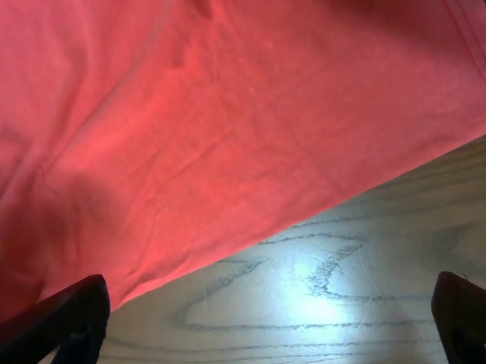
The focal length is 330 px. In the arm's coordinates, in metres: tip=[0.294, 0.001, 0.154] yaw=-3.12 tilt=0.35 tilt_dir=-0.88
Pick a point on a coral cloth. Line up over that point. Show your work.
Coral cloth: at (168, 124)
Going straight down, the gripper lands at: (316, 192)
Error right in the image ≈ -0.123 m
Error up in the image ≈ 0.052 m
Image right, in the arm's axes = (cos(yaw), sin(yaw)) = (cos(-3.12), sin(-3.12)) = (-1.000, -0.022)
Image up, in the arm's axes = (-sin(yaw), cos(yaw)) = (0.022, -1.000)
Move = error right * image right + error up * image up = -0.123 * (-1.000, -0.022) + 0.052 * (0.022, -1.000) = (0.124, -0.049) m
Target = tip + move = (0.294, 0.001) + (0.124, -0.049) = (0.418, -0.048) m
Distance to move = sqrt(0.124^2 + (-0.049)^2) = 0.133 m
Lined up before the move (within 0.02 m)? 0.133 >= 0.02, so no
